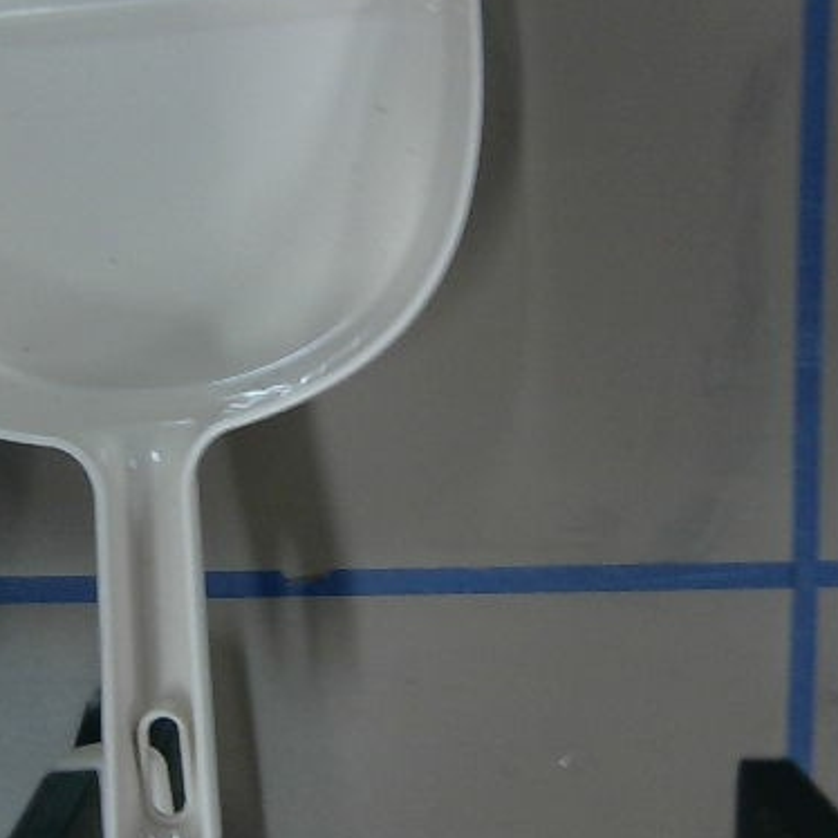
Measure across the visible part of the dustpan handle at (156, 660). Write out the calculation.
Physical span ≈ 3.1 cm
Edges: (102, 664), (207, 657)
Span in the image = √((207 - 102)² + (664 - 657)²) = 105 px
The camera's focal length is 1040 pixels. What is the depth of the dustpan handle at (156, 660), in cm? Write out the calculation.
Depth = focal length · physical span / span in the image = 1040 · 3.1 / 105 = 30.7 cm
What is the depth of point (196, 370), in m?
0.404
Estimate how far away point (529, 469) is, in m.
0.413
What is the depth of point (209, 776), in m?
0.313
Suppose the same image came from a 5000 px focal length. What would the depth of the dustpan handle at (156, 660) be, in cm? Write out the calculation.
Depth = focal length · physical span / span in the image = 5000 · 3.1 / 105 = 147.6 cm
